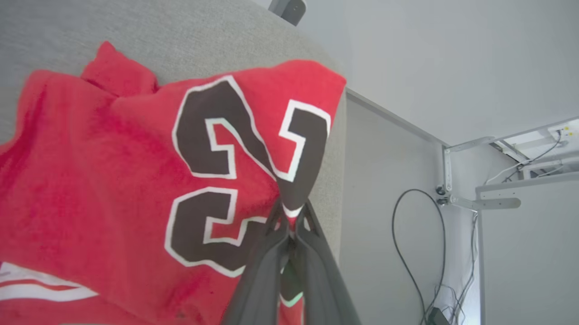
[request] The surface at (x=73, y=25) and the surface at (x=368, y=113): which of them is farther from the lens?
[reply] The surface at (x=368, y=113).
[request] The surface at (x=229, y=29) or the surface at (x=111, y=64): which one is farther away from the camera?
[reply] The surface at (x=229, y=29).
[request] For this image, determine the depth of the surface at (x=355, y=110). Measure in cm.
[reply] 83.4 cm.
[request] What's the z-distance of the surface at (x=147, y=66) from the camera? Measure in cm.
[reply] 21.1 cm.
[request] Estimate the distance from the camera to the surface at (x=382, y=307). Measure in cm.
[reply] 71.0 cm.
